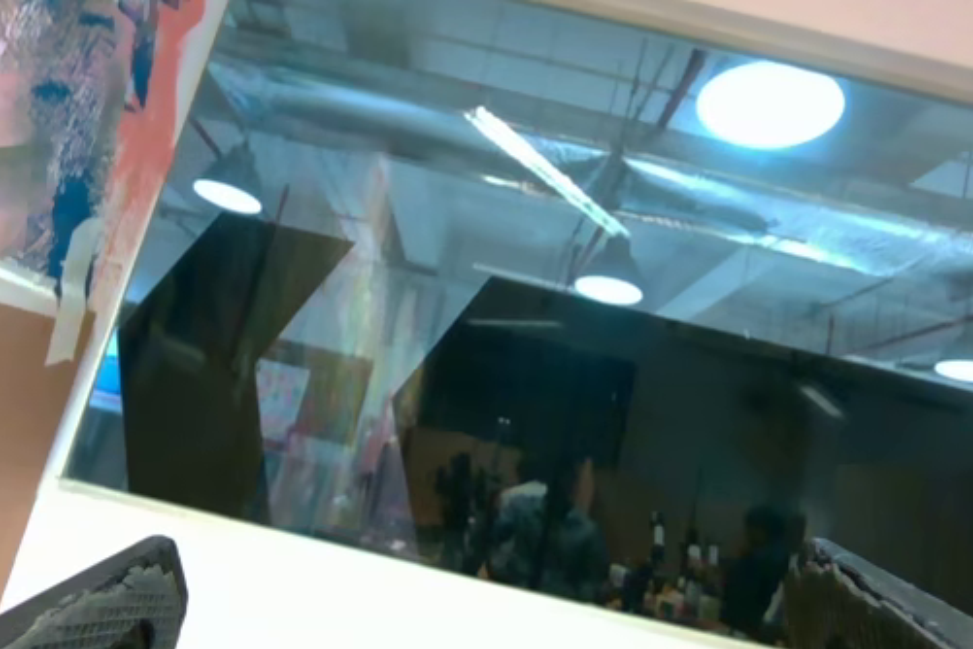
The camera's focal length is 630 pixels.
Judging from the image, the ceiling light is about 22cm long.
